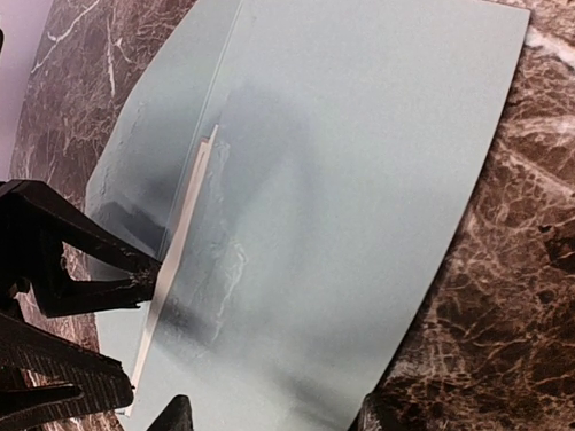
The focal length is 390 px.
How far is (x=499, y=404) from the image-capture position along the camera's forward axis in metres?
0.074

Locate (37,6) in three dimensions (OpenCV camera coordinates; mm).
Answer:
(-367, -311, 442)

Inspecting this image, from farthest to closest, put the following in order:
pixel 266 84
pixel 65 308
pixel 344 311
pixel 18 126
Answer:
pixel 18 126
pixel 65 308
pixel 266 84
pixel 344 311

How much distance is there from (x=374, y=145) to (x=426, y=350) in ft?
0.178

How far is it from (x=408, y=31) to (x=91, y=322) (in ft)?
0.745

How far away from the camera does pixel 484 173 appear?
0.273ft

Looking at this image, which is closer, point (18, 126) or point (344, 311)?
point (344, 311)

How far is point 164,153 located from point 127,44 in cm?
10.4

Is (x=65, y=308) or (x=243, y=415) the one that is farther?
(x=65, y=308)

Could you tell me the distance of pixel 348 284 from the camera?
4.05 inches

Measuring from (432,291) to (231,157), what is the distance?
0.272ft

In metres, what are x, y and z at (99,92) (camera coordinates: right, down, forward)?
(-0.128, -0.084, 0.239)

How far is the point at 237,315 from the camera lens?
0.421 ft

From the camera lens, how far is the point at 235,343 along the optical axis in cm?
12.7

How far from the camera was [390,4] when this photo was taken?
0.101 meters

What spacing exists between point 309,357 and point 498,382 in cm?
5.3

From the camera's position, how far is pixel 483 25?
3.28 inches

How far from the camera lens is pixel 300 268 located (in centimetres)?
11.4

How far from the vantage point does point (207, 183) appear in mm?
146

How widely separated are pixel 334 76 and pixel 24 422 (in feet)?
0.495

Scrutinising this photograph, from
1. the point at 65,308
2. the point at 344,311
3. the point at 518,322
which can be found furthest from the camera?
the point at 65,308

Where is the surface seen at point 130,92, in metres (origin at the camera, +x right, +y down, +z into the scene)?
(-0.087, -0.069, 0.199)
